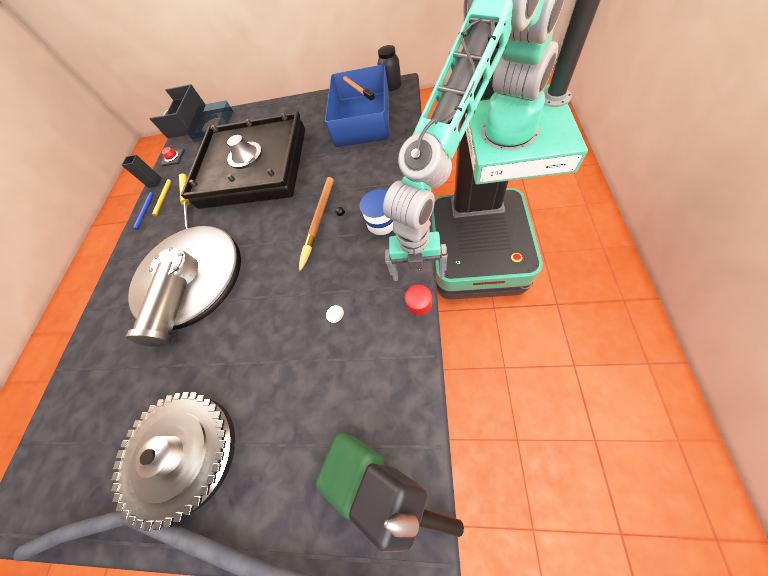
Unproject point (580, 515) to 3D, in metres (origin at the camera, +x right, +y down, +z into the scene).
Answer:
(0.737, 0.854, 1.100)

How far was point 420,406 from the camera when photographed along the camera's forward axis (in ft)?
2.27

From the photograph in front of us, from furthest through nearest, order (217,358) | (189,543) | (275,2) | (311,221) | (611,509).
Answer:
(275,2) → (611,509) → (311,221) → (217,358) → (189,543)

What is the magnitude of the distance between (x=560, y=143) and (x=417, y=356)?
715 mm

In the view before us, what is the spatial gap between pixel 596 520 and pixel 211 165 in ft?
6.49

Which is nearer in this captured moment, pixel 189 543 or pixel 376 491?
pixel 376 491

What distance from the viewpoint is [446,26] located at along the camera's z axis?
6.659 feet

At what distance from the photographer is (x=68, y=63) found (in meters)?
2.24

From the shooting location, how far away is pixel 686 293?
1.24 metres

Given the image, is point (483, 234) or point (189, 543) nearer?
point (189, 543)

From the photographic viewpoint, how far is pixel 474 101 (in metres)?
0.50

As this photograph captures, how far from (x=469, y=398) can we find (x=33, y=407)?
2461 millimetres

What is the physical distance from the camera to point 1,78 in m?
1.90

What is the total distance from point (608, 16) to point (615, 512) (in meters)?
2.40

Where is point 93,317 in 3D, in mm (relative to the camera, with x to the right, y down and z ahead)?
(-972, 99, 981)

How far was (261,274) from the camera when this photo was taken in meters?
0.94

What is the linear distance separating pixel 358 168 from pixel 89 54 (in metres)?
2.71

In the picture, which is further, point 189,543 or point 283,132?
point 283,132

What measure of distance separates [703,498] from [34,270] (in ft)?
12.31

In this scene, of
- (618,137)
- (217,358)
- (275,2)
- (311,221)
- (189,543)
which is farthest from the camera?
(275,2)

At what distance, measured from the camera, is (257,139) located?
45.72 inches

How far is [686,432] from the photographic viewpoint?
1155 mm

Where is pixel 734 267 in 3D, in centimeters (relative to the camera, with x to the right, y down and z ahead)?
(124.1, -7.3, 103.8)
